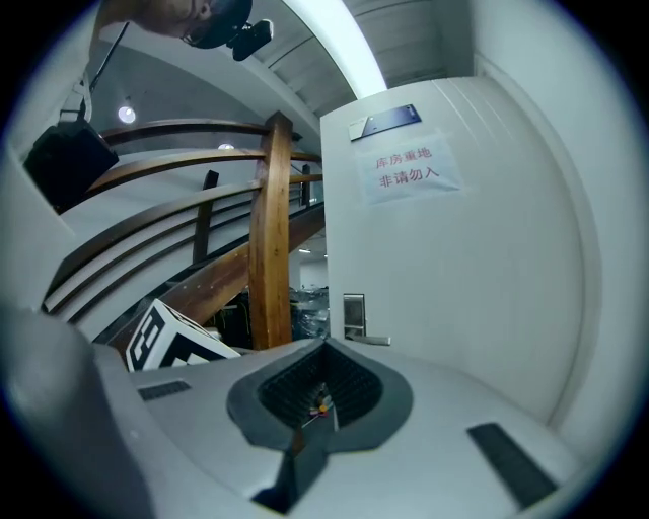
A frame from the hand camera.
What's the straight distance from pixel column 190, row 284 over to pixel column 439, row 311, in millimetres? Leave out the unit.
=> 838
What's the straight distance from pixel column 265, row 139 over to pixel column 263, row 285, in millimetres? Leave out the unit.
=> 859
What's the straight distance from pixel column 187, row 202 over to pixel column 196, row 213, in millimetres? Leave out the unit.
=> 1498
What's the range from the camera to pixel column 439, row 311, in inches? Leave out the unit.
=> 13.3
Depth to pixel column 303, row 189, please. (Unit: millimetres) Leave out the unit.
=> 2952
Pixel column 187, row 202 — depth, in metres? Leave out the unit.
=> 0.414
